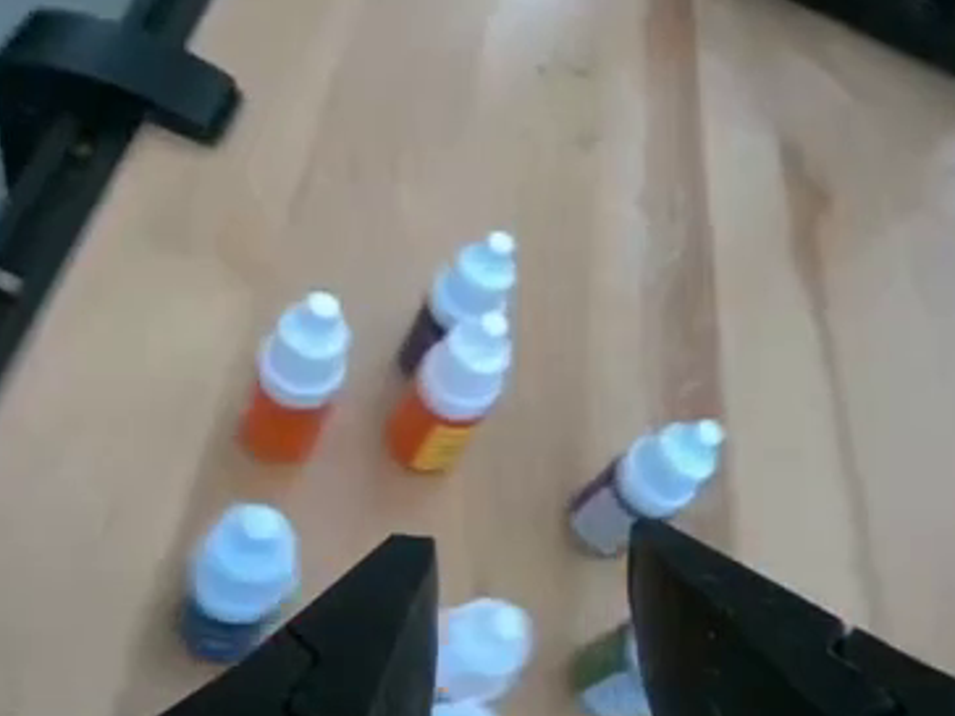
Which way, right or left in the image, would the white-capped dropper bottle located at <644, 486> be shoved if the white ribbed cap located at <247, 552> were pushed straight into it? right
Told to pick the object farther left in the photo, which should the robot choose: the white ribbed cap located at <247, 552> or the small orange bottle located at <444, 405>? the white ribbed cap
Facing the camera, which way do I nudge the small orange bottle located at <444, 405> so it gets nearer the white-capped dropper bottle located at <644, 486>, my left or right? left
